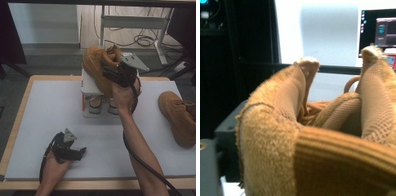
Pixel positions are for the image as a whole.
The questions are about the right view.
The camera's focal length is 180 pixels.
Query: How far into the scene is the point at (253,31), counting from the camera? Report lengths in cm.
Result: It's roughly 128.4 cm from the lens.
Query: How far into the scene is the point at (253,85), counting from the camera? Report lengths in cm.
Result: It's roughly 140.5 cm from the lens.
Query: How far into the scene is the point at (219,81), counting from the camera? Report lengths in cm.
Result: It's roughly 134.9 cm from the lens.
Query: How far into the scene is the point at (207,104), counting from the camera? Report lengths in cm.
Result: It's roughly 130.2 cm from the lens.
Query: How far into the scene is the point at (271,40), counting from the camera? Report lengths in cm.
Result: It's roughly 125.9 cm from the lens.
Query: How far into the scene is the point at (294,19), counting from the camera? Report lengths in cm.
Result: It's roughly 152.9 cm from the lens.
